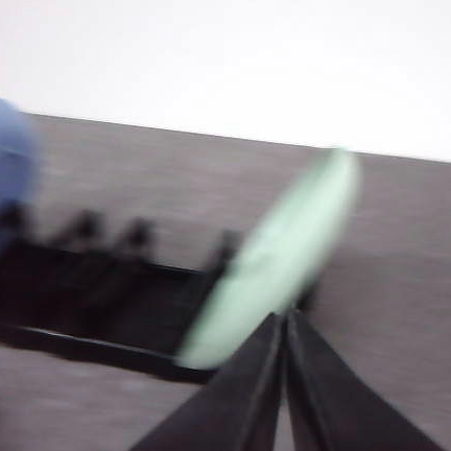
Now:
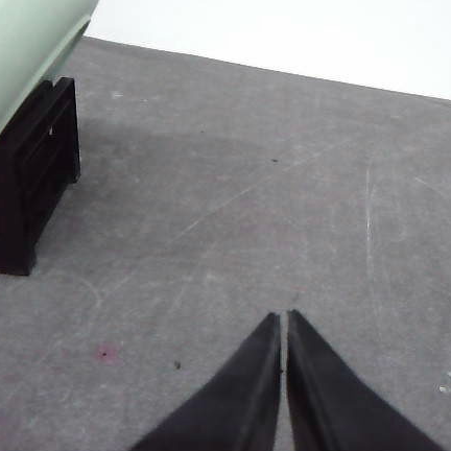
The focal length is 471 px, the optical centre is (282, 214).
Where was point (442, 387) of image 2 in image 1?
out of view
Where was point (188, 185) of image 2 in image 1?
[403, 316]
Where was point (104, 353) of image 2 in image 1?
out of view
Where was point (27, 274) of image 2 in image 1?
hidden
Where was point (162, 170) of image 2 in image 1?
[380, 298]
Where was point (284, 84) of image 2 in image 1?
out of view
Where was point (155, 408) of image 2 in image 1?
out of view
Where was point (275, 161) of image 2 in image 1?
out of view
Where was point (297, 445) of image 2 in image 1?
on the gripper
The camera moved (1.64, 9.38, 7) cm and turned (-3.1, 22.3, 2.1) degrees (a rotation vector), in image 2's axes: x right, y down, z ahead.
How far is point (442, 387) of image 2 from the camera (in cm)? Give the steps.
In image 1: out of view, so can't triangulate
Depth by eye ≈ 26.2 cm
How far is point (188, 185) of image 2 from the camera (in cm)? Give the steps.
In image 1: (403, 316)
Lens distortion: small
Without the rotation = (403, 316) rotated by (3.1, -22.3, -2.1) degrees = (220, 286)
Disparity in y = 286 - 185 = 101 px
Pixels from centre = 286 - 214 = 72 px
Depth = (focal length × move down - pixels from centre × move ahead) / disparity = (471 × 9.38 - 72 × 7) / 101 = (4417.98 - 504) / 101 = 3913.98 / 101 = 38.8 cm
